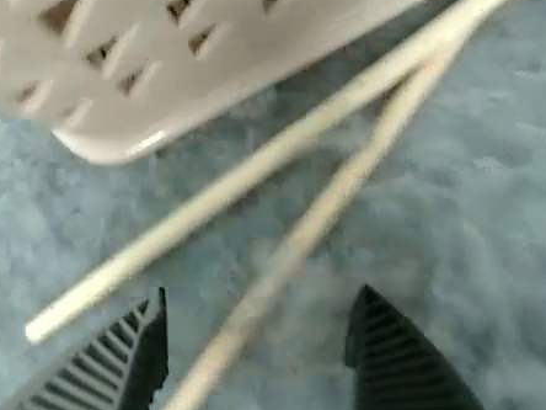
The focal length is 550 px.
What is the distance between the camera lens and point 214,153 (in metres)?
0.136

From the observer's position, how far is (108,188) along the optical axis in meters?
0.138

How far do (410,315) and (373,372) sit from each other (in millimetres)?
40

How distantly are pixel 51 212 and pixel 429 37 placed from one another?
0.332 feet

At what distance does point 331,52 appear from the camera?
0.442ft

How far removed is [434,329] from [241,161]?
2.36 inches

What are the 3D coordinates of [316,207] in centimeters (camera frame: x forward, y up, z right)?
(13.4, -0.1, 1.0)

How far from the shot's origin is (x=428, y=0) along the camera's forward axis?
0.437ft

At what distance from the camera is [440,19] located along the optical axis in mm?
132

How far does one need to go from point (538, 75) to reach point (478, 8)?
0.020m

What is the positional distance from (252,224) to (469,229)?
5.0 centimetres

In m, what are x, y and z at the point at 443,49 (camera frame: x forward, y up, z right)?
(0.131, 0.035, 0.038)

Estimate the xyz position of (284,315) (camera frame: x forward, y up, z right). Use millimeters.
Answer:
(134, -27, 3)

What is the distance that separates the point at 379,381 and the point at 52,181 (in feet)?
0.311

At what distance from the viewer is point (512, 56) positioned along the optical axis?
131 millimetres

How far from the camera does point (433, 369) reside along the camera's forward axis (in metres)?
0.097

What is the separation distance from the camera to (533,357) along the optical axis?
0.130 meters

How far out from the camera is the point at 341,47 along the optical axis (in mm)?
135
